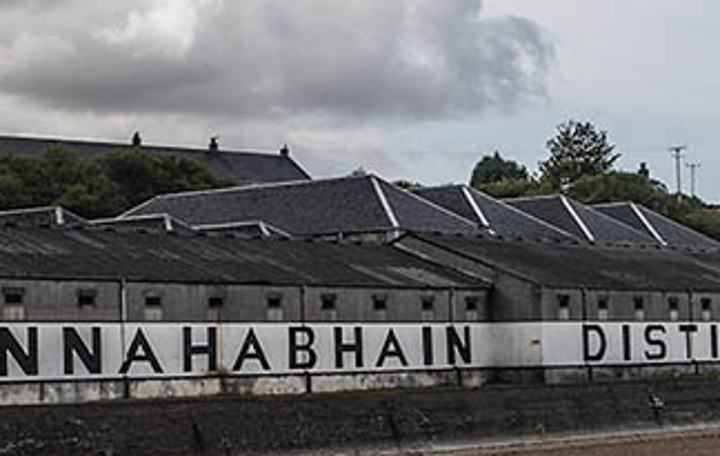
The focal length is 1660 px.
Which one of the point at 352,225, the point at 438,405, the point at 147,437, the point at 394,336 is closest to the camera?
the point at 147,437

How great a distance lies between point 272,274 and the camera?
5439 cm

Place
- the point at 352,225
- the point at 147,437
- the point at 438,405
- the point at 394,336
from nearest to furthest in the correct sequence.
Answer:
the point at 147,437
the point at 438,405
the point at 394,336
the point at 352,225

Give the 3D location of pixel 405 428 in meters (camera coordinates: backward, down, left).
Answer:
(-45.89, 5.51, -1.25)

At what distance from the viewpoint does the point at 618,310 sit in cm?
6613

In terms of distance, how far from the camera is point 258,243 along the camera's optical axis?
60704 millimetres

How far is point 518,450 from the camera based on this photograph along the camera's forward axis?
4849cm

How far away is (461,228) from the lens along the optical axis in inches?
3099

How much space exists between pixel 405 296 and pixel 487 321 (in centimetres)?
539

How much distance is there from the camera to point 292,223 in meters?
79.2

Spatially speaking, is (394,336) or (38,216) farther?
(38,216)

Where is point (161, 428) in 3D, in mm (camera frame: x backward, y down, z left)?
(-39219, 4752, 4718)

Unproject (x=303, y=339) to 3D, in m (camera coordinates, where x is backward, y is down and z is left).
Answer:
(-53.57, 3.58, 1.82)

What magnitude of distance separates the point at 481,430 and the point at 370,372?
8.02m

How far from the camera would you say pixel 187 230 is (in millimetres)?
71698

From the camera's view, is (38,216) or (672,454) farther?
(38,216)

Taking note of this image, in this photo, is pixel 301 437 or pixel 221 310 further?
pixel 221 310

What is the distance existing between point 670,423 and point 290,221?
27846mm

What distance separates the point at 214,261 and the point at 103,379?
348 inches

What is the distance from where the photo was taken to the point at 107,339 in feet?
155

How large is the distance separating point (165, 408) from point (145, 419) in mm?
823

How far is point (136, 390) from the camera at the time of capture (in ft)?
156

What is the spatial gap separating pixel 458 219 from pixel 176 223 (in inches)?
525
